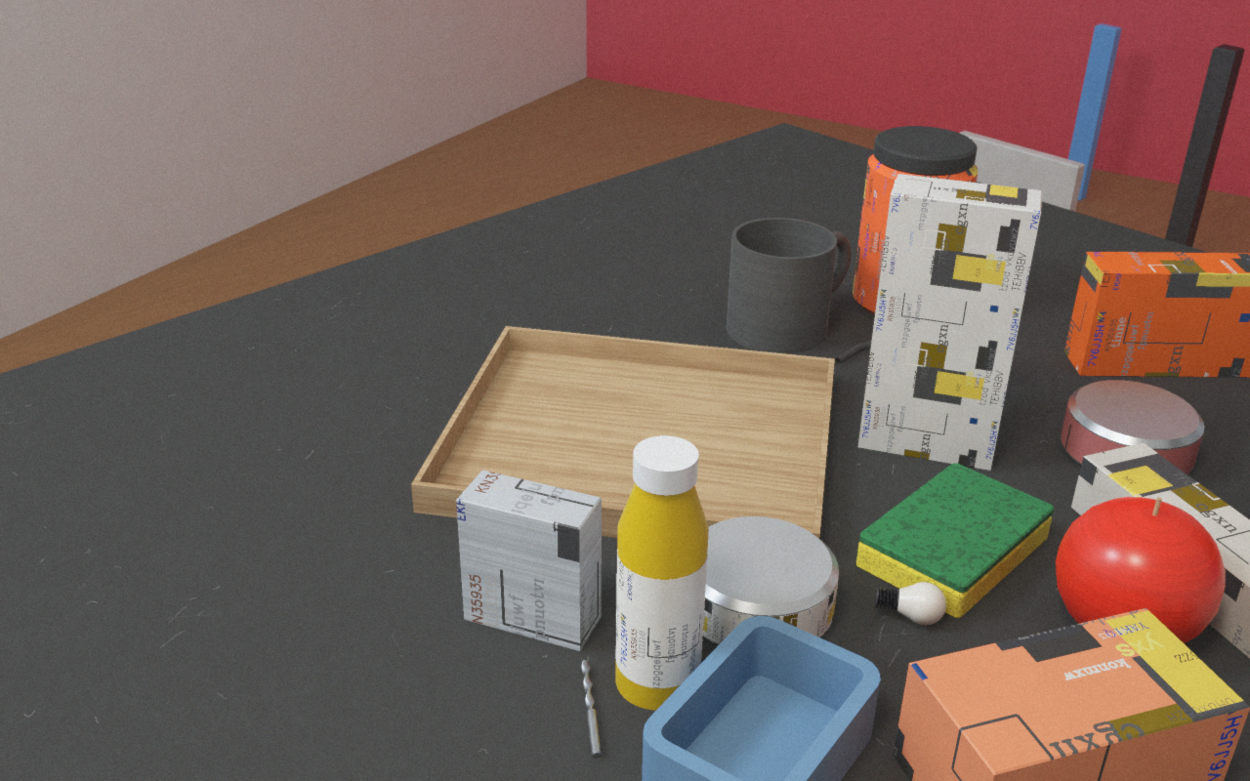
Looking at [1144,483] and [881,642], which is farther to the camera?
[1144,483]

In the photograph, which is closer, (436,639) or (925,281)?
(436,639)

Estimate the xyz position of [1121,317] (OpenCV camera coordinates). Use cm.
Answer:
(36.2, -5.3, 89.7)

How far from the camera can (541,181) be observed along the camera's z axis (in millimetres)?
3670

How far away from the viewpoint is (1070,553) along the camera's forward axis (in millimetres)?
649

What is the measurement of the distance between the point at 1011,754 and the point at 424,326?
598 millimetres

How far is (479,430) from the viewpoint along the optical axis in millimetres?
839

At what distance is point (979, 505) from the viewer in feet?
2.406

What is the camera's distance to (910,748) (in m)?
0.574

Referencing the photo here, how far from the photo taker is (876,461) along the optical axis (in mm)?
818

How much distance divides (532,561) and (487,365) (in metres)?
0.272

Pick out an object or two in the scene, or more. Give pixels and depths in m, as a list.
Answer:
- tray [627,398]: 0.878 m

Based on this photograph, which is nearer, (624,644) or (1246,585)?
(624,644)

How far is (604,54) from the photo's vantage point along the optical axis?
4545 mm

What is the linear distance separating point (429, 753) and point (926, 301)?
403 millimetres

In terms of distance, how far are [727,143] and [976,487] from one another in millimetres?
716

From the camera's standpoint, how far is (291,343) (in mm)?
950

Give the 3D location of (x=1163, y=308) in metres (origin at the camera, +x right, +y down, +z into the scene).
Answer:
(0.391, -0.060, 0.893)
